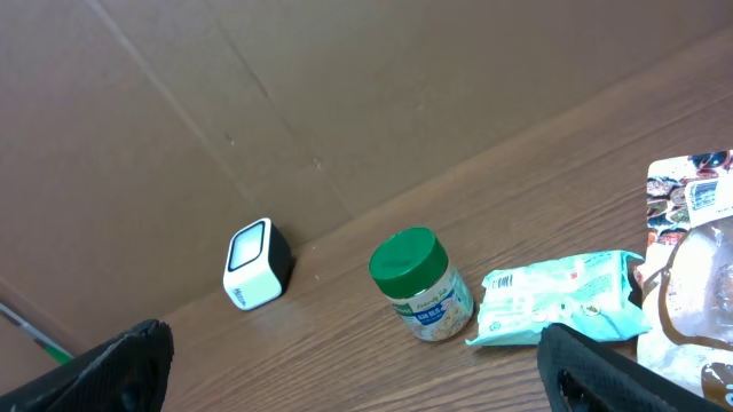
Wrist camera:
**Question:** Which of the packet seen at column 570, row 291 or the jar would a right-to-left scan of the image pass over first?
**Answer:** The packet.

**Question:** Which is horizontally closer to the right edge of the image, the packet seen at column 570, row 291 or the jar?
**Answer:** The packet.

